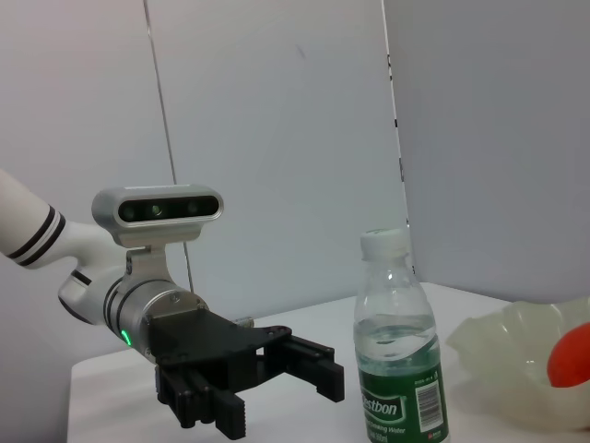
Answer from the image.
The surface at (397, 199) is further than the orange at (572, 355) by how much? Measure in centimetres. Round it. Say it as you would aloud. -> Fifty-six centimetres.
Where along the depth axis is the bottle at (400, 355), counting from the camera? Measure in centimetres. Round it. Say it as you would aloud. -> Thirty-eight centimetres.
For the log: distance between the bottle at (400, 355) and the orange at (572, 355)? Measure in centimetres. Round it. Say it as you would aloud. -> Seventeen centimetres.
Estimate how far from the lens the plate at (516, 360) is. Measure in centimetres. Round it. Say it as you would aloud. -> Fifty-five centimetres.
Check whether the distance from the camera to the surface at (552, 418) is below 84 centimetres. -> Yes.
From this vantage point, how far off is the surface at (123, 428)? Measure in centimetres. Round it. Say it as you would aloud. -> Fifty-five centimetres.
